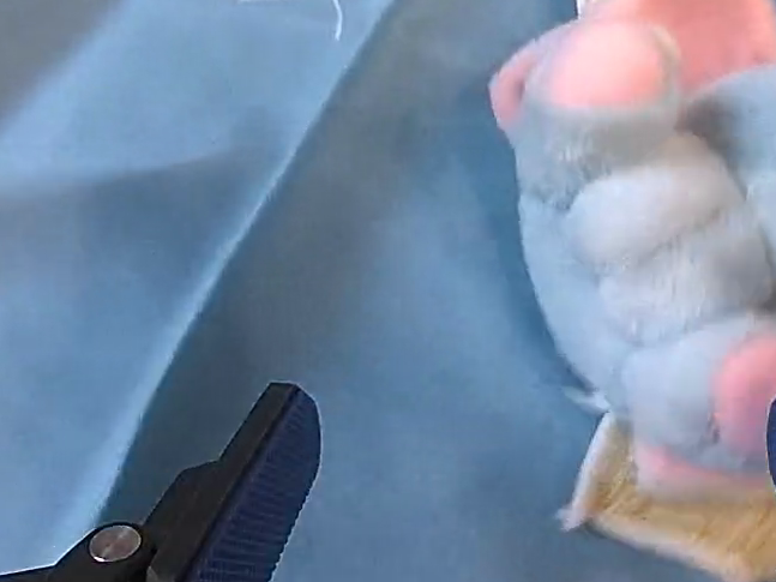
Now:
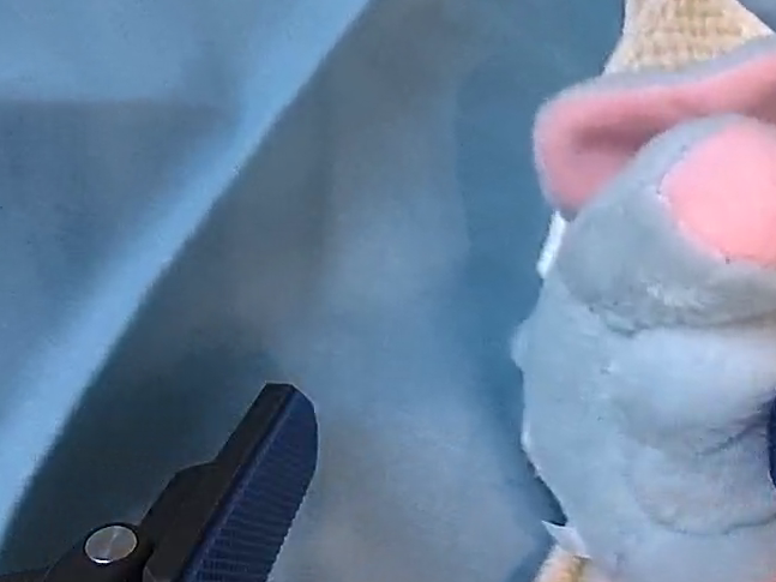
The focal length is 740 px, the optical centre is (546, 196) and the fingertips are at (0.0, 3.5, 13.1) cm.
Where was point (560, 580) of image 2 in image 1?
[610, 451]
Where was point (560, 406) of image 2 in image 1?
[552, 288]
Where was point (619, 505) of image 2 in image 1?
[606, 347]
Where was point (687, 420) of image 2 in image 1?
[619, 248]
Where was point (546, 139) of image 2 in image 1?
[498, 99]
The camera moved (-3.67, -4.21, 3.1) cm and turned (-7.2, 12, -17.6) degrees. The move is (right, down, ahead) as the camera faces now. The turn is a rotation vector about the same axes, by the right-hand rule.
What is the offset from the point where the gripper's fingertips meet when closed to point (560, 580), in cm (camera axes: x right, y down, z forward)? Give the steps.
Match in image 1: (610, 451)
Lens distortion: too large to triangulate
Depth by eye ≈ 13.0 cm
Right of the camera ≈ 0.3 cm
Down from the camera ≈ 7.5 cm
Offset = (right, down, depth) - fingertips = (0.3, 7.5, 13.0) - (0.0, 3.5, 13.1) = (0.3, 4.0, -0.1) cm
Would the fingertips close on that exact spot? no
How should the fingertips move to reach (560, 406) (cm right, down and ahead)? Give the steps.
Match in image 1: (552, 288)
Lens distortion: small
Without the rotation = (552, 288) rotated by (7.2, -12, 17.6) degrees = (383, 170)
Parallax in y = 170 - 406 = -236 px
Pixels from centre = 170 - 196 = -26 px
Depth = (focal length × move down - pixels from centre × move ahead) / parallax = (740 × (-4.21) - (-26) × 3.1) / (-236) = (-3115.4 - (-80.6)) / (-236) = -3034.8 / (-236) = 12.9 cm
Right of the camera ≈ 0.3 cm
Down from the camera ≈ 3.8 cm
Offset = (right, down, depth) - fingertips = (0.3, 3.8, 12.9) - (0.0, 3.5, 13.1) = (0.3, 0.3, -0.2) cm
Would the fingertips close on that exact spot? yes
